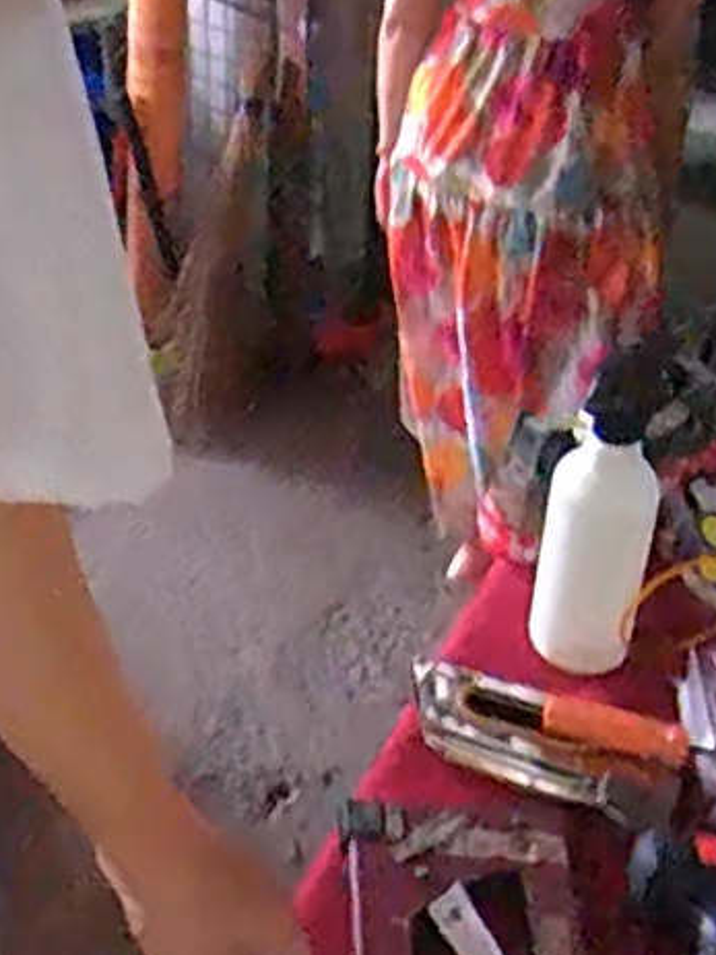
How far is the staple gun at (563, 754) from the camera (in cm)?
71.5
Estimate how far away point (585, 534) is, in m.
0.749
